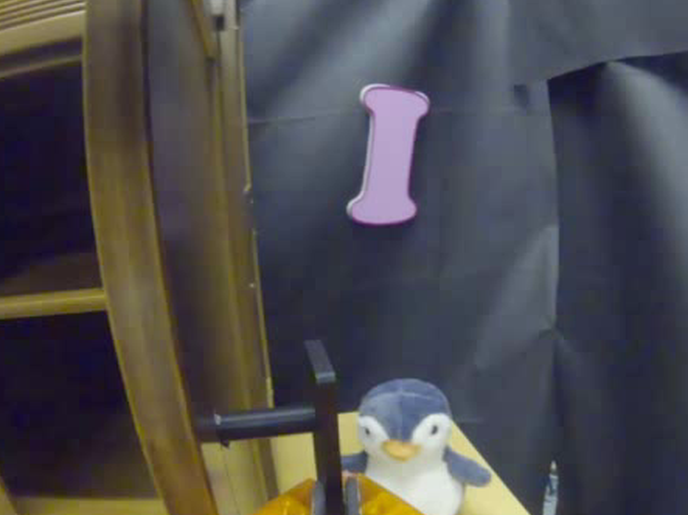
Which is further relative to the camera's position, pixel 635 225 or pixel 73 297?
pixel 635 225

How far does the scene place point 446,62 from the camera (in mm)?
983

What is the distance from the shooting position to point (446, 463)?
50.9 cm

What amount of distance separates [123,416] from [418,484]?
42.8cm

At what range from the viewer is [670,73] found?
20.99 inches

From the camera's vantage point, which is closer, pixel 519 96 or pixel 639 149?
pixel 639 149

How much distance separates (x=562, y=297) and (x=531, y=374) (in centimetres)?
21.9

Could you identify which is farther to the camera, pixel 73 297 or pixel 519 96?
pixel 519 96

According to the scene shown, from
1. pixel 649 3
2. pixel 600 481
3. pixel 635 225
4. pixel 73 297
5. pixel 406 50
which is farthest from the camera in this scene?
pixel 406 50

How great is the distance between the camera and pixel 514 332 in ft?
3.428

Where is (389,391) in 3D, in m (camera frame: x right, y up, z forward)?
(0.048, -0.158, 0.499)

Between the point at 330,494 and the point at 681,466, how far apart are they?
0.724 m

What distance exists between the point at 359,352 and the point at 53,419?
2.185ft

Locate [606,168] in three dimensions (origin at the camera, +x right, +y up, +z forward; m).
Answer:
(0.437, 0.175, 0.739)

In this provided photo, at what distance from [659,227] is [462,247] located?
48.9cm

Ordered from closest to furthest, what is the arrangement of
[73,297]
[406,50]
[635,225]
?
[73,297] → [635,225] → [406,50]

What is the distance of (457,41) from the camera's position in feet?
3.213

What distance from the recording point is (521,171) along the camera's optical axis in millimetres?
1013

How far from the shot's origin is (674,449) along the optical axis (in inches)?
22.63

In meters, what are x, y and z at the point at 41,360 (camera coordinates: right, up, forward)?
(-0.469, -0.175, 0.654)

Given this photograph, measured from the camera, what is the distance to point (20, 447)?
0.531 metres

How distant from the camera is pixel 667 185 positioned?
57.3cm

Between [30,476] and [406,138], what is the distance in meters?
0.941
